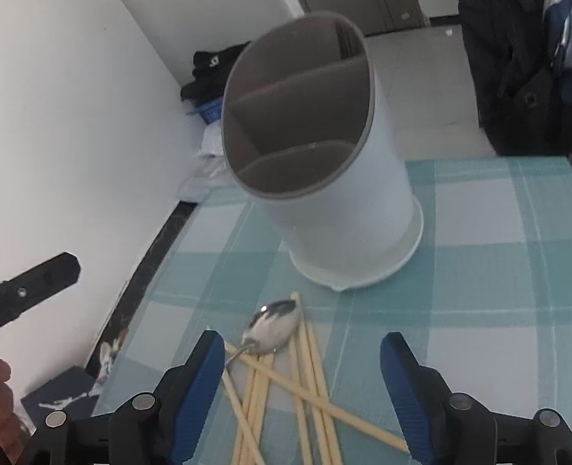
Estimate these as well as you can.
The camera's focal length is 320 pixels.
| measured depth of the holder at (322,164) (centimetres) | 17.8 |
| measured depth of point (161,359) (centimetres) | 27.5 |
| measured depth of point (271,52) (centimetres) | 21.1 |
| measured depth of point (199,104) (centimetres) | 124.9 |
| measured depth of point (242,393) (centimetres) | 21.8 |
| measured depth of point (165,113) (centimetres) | 118.5 |
